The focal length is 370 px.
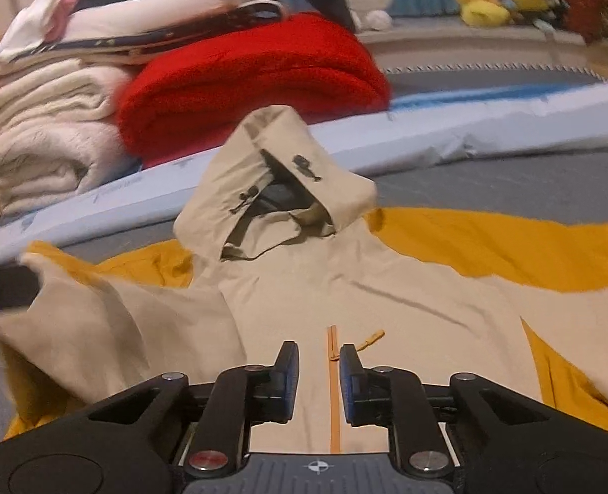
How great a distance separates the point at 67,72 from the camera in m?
0.72

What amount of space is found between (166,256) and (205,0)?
0.56m

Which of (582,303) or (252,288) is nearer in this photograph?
(582,303)

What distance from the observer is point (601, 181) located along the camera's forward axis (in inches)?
17.40

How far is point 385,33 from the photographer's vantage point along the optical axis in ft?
3.31

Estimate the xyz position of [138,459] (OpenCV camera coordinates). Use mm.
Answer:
(-29, 36, 52)

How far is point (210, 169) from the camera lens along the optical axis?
1.756ft

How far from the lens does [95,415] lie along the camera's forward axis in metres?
0.07

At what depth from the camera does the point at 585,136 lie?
517 millimetres

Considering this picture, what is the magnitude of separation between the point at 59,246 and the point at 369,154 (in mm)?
634

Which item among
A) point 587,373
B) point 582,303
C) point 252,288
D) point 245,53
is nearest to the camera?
point 587,373

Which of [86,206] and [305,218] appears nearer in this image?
[305,218]

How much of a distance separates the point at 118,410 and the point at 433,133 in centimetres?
61.9

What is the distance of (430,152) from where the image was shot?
0.57 metres

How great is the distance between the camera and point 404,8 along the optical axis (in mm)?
1462

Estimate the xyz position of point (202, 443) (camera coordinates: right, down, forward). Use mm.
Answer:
(-19, 36, 61)

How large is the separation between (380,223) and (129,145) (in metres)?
0.62

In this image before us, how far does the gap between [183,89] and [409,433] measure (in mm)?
751

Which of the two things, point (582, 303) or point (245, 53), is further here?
point (245, 53)

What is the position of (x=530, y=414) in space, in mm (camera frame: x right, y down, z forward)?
(50, 37, 65)

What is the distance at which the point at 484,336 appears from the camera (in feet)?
0.96

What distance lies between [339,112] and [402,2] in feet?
4.02

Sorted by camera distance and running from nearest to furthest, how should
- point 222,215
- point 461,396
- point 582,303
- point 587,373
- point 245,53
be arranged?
point 461,396, point 587,373, point 582,303, point 222,215, point 245,53
